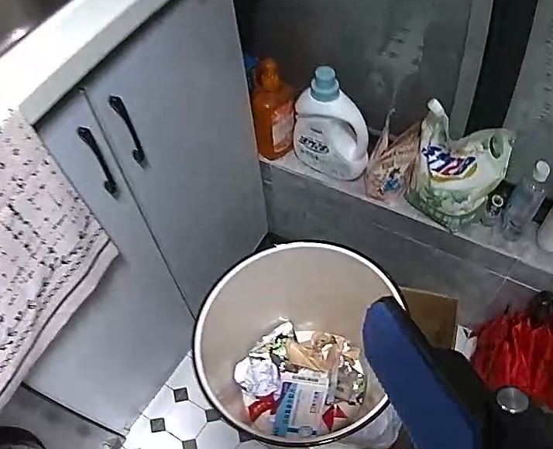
[request] Where in the image can you see the white jug?
[reply] (329, 128)
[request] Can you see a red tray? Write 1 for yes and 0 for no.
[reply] 0
[request] Give the pixel coordinates of the orange bottle.
[reply] (271, 108)
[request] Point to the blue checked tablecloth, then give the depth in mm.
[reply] No blue checked tablecloth in this image
